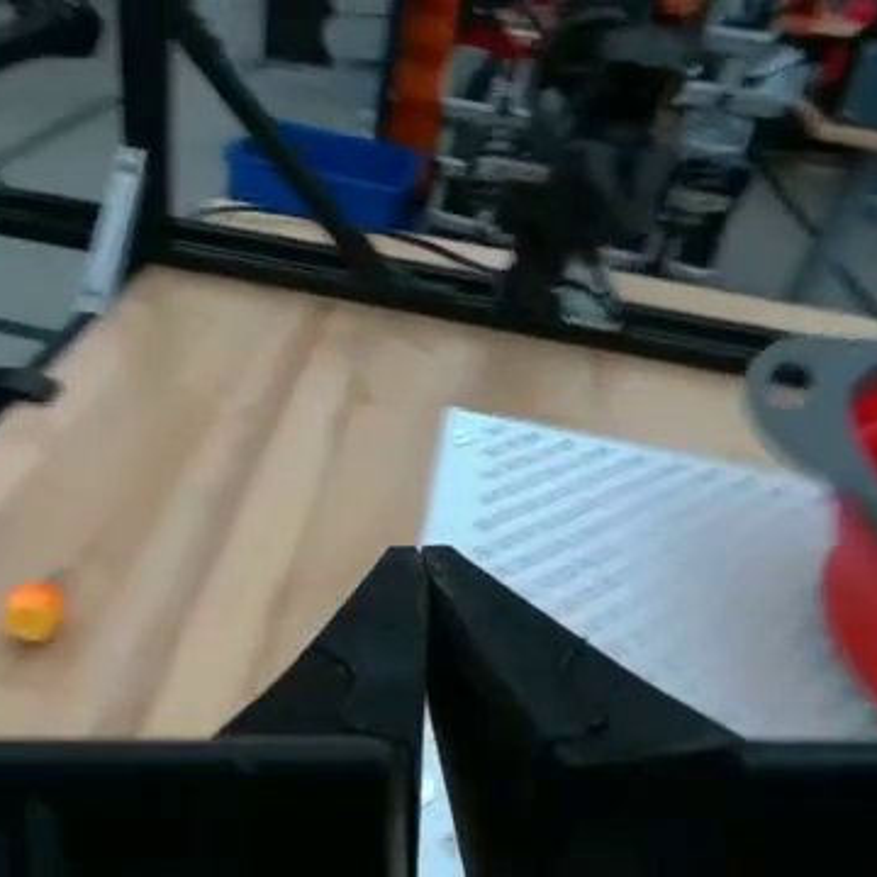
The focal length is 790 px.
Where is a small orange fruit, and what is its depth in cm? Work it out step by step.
Position in the image: (35, 600)
Endpoints: (27, 640), (39, 581)
Apparent size = √((39 − 27)² + (640 − 581)²) = 60 px
Physical size ≈ 3.0 cm
Depth = focal length × physical size / apparent size = 790 × 3.0 / 60 = 39.5 cm
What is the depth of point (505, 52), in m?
2.151
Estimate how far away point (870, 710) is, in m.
0.253
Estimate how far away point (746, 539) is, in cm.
31.5
